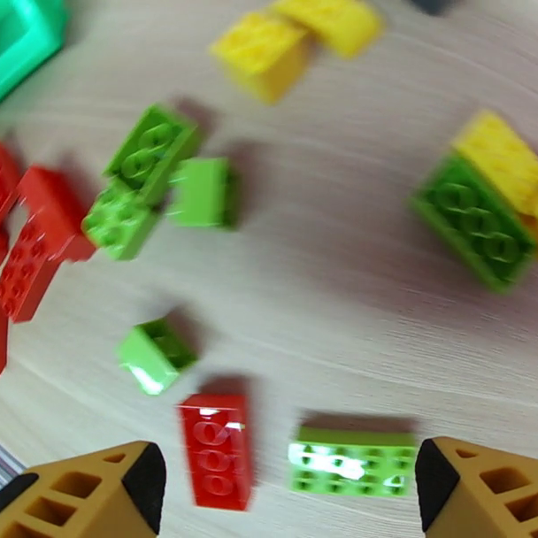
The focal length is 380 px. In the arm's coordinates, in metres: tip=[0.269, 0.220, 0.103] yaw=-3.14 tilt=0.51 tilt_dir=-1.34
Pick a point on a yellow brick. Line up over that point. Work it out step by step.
Yellow brick: pixel (265, 53)
Spot straight below the gripper: (313, 377)
Gap right in the picture ≈ -0.017 m
Gap up in the picture ≈ 0.153 m
Picture right, in the arm's axes = (cos(yaw), sin(yaw)) = (cos(-3.14), sin(-3.14)) = (-1.000, -0.002)
Picture up, in the arm's axes = (-sin(yaw), cos(yaw)) = (0.002, -1.000)
Move = gap right · picture right + gap up · picture up = -0.017 · (-1.000, -0.002) + 0.153 · (0.002, -1.000) = (0.017, -0.153) m
Target = tip + move = (0.269, 0.220) + (0.017, -0.153) = (0.286, 0.067) m
Distance to move = √(0.017² + (-0.153)²) = 0.154 m
Lined up to begin with (within 0.02 m)? 0.154 ≥ 0.02, so no
